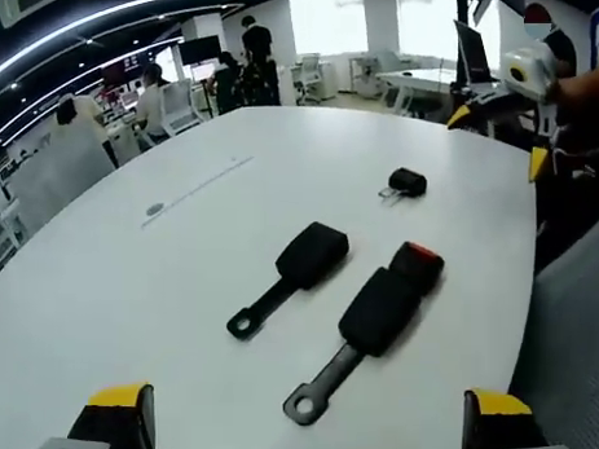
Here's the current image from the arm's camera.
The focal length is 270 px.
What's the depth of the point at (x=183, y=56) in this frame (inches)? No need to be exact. I'd say 117 in.
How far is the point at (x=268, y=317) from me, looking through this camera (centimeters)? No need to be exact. 26 cm, roughly.
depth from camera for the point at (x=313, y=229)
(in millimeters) Estimated at 310 mm.
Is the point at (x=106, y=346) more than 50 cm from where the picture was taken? No
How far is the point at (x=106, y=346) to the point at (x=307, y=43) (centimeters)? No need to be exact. Best guess: 518 cm.
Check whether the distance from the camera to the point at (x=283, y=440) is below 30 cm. Yes
